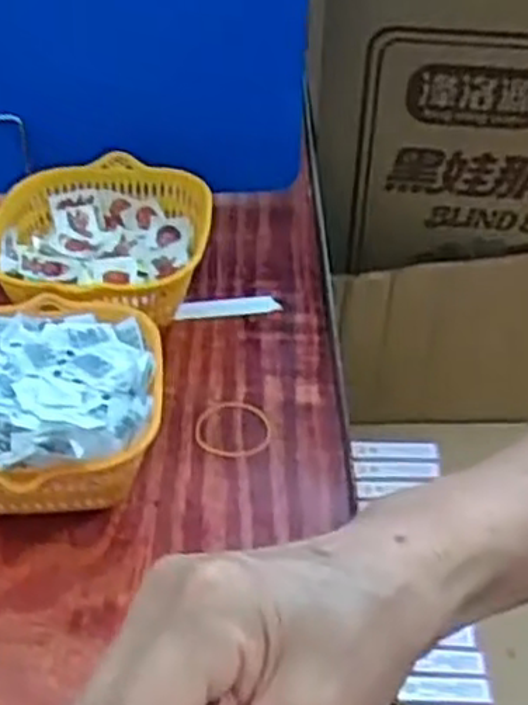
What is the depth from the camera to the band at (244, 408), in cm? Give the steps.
Edge pixels: (193, 429), (272, 429)
Real size across the line of sight: about 4.8 cm
Apparent size = 272 - 193 = 79 px
Focal length: about 920 px
Depth = focal length * real size / apparent size = 920 * 4.8 / 79 = 55.9 cm
